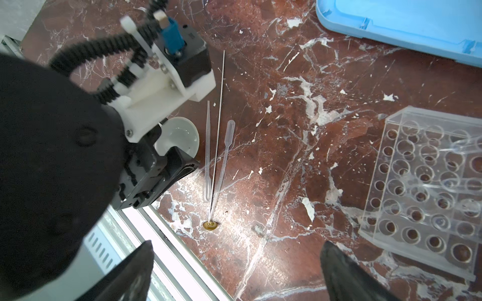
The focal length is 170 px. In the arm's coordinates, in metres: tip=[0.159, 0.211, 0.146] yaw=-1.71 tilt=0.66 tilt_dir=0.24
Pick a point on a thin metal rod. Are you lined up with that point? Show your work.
Thin metal rod: at (223, 50)
Spot straight below the gripper: (261, 206)
Error right in the image ~ -0.053 m
Error up in the image ~ 0.223 m
Image right, in the arm's axes = (cos(yaw), sin(yaw)) = (cos(-1.71), sin(-1.71)) = (-0.139, -0.990)
Image up, in the arm's axes = (-sin(yaw), cos(yaw)) = (0.990, -0.139)
Move = error right * image right + error up * image up = -0.053 * (-0.139, -0.990) + 0.223 * (0.990, -0.139) = (0.228, 0.021) m
Goal = tip + move = (0.159, 0.211) + (0.228, 0.021) = (0.387, 0.232) m
Length of the move = sqrt(0.228**2 + 0.021**2) = 0.229 m
Lined up (within 0.02 m)? 0.229 >= 0.02, so no
